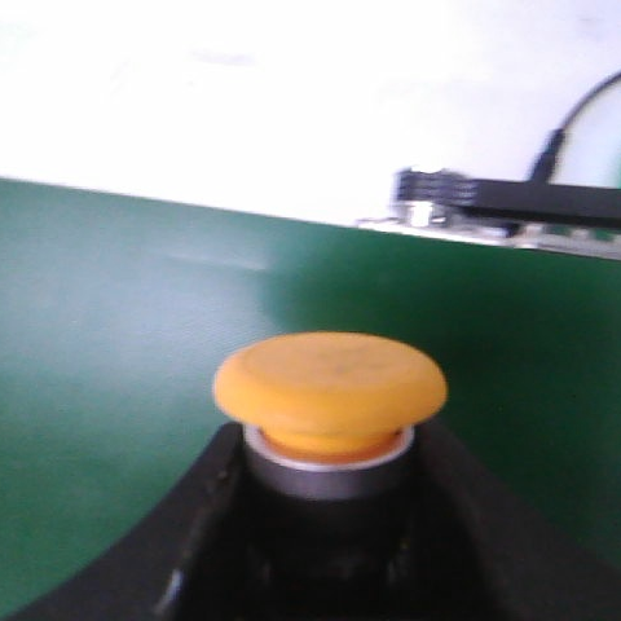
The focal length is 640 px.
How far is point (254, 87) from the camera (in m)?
0.27
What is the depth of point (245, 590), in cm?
10.3
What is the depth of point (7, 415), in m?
0.20
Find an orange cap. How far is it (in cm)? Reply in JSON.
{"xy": [329, 395], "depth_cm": 9.2}
